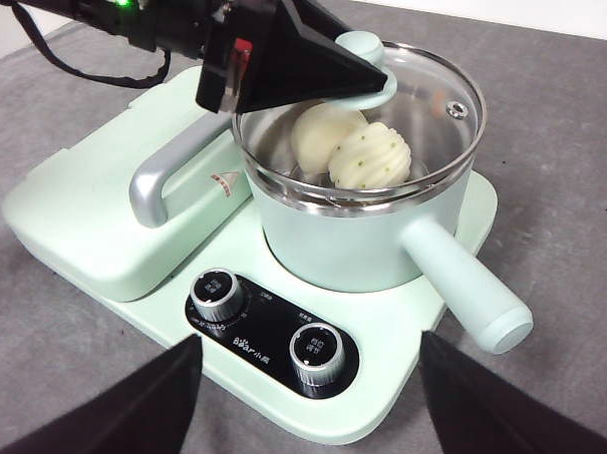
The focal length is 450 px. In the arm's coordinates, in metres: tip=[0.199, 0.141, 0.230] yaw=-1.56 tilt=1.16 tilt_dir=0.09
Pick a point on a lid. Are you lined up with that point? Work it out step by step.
Lid: pixel (436, 99)
Spot straight below the gripper: below the picture
Offset right in the picture ≈ 0.078 m
Offset up in the picture ≈ 0.229 m
Picture right, in the arm's axes = (cos(yaw), sin(yaw)) = (cos(-1.56), sin(-1.56)) = (0.011, -1.000)
Picture up, in the arm's axes = (-sin(yaw), cos(yaw)) = (1.000, 0.011)
Move = offset right * picture right + offset up * picture up = 0.078 * (0.011, -1.000) + 0.229 * (1.000, 0.011) = (0.230, -0.075) m
Target = tip + move = (0.199, 0.141) + (0.230, -0.075) = (0.429, 0.066) m
Distance to move = sqrt(0.230^2 + (-0.075)^2) = 0.242 m
Lined up (within 0.02 m)? 0.242 >= 0.02, so no
